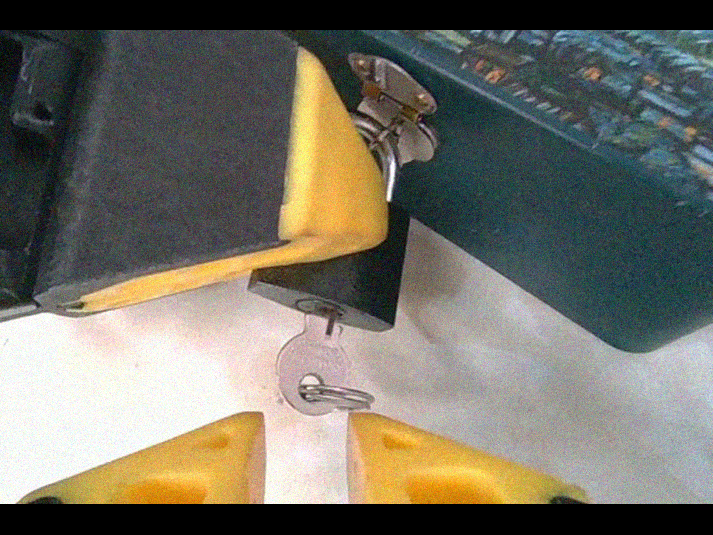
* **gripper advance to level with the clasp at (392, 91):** 5.9 cm
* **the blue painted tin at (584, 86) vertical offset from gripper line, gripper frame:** 5.2 cm up
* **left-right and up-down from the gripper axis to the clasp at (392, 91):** 2.0 cm to the right, 4.7 cm up
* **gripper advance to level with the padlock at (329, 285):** 3.1 cm
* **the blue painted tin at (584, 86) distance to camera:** 10.4 cm
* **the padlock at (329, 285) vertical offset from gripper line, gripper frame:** 1.2 cm up
